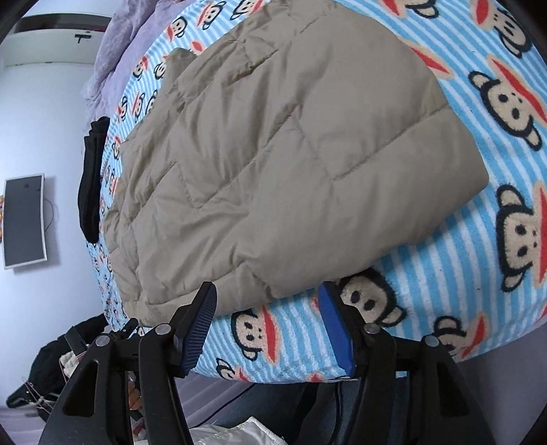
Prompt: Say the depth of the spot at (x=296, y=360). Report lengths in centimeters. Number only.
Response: 17.5

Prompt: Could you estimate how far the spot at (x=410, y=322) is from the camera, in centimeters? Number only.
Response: 12.1

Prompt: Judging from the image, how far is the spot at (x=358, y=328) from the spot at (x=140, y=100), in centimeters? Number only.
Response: 55.1

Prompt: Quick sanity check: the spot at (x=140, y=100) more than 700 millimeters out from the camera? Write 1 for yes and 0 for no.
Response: 0

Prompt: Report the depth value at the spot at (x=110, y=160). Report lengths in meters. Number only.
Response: 0.507

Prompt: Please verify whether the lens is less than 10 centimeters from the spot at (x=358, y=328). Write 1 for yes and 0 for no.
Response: 1

